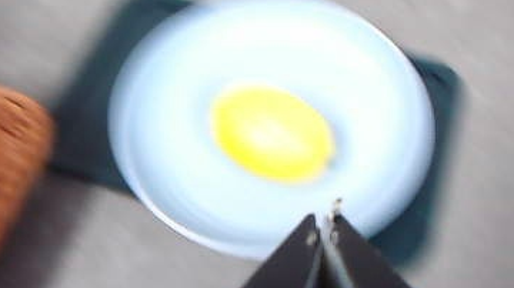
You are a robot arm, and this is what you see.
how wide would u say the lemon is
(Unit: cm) 5.3 cm
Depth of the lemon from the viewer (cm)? 37.3 cm
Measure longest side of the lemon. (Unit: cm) 7.9 cm
